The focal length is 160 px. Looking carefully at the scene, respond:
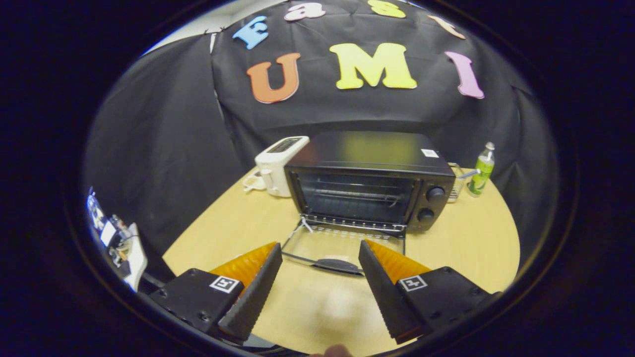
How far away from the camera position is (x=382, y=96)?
532 mm

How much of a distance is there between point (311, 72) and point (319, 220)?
27.24 inches

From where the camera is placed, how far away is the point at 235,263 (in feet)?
0.30

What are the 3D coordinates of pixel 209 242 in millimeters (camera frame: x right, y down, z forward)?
(-330, 192, 365)

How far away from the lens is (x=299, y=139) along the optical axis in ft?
1.80

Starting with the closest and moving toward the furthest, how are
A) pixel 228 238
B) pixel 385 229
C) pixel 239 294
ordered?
1. pixel 239 294
2. pixel 385 229
3. pixel 228 238

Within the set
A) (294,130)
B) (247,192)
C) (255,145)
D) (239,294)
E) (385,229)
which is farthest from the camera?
(255,145)

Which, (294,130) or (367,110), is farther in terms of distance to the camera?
(294,130)

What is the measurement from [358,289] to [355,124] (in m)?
0.64

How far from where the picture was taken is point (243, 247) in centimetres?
34.9

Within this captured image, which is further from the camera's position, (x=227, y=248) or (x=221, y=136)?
(x=221, y=136)

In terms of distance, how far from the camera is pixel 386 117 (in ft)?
1.86

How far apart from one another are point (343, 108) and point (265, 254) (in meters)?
0.67

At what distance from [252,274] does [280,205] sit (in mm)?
401

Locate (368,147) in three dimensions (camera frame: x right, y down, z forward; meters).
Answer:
(0.099, -0.091, 0.322)

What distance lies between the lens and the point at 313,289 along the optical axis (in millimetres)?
245

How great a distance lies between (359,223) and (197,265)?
1.478 feet

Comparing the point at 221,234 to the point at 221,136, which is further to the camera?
the point at 221,136

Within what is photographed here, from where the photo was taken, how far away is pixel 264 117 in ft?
2.34

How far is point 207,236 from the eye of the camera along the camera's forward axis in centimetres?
38.5

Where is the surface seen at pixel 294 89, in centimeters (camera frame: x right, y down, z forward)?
(-12.0, -49.6, 60.8)

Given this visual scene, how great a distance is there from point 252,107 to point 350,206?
29.28 inches

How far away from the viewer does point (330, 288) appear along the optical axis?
24.3 centimetres
